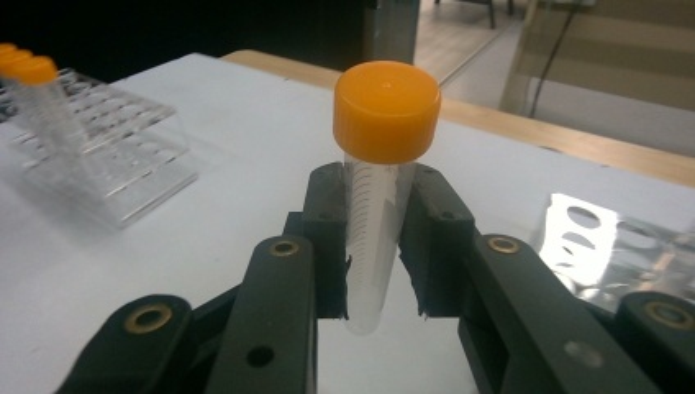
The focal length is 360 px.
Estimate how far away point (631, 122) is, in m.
1.745
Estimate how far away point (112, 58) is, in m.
0.946
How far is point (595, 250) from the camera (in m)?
0.172
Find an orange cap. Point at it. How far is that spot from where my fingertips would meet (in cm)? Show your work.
Where the fingertips would meet: pixel (375, 217), depth: about 11.2 cm
Orange cap: pixel (387, 102), depth: about 6.4 cm
Ahead = object depth - fingertip depth = 6.4 - 11.2 = -4.8 cm
Right of the fingertips: about -0.2 cm
Down from the fingertips: about -2.3 cm
Total distance = sqrt(ahead^2 + right^2 + down^2) = sqrt((-4.8)^2 + (-0.2)^2 + (-2.3)^2) = 5.3 cm
